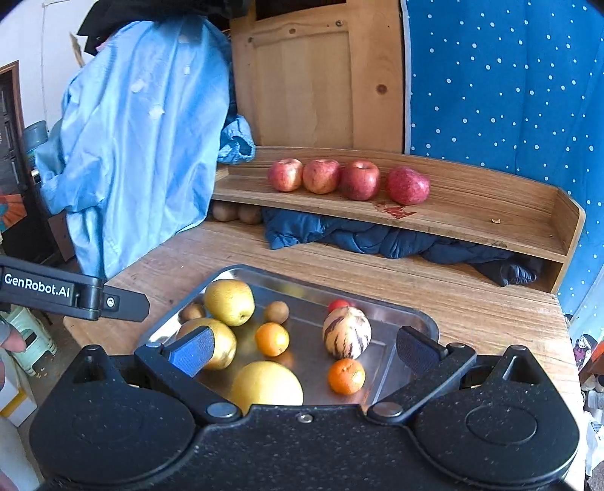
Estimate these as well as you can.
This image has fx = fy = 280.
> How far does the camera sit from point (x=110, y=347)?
about 288 mm
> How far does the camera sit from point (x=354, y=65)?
about 390 mm
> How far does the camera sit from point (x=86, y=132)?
about 320 mm
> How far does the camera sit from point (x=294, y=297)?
about 361 mm
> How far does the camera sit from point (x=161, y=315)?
about 342 mm
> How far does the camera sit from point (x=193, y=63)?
about 444 mm
